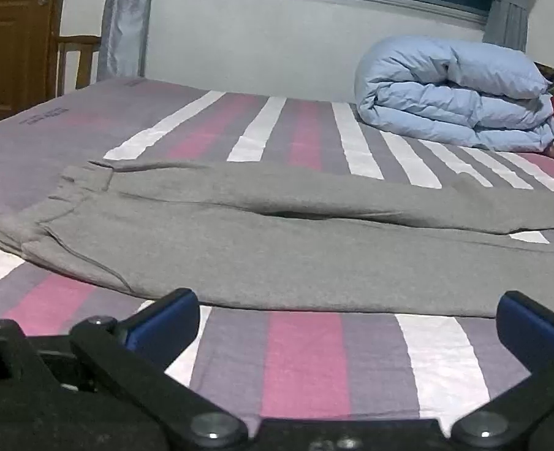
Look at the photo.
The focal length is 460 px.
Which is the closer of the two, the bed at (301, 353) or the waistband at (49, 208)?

The bed

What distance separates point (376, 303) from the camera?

Approximately 38.8 cm

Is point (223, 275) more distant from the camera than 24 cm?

Yes

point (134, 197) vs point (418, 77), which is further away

Point (418, 77)

